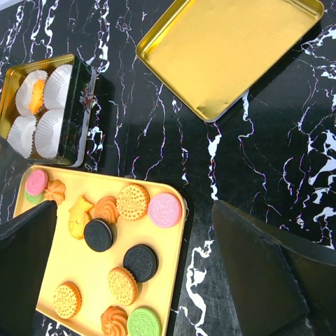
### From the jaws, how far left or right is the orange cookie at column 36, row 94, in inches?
6.9 in left.

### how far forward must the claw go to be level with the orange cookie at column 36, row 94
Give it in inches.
13.2 in.

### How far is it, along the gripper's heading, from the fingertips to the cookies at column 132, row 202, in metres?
0.122 m.

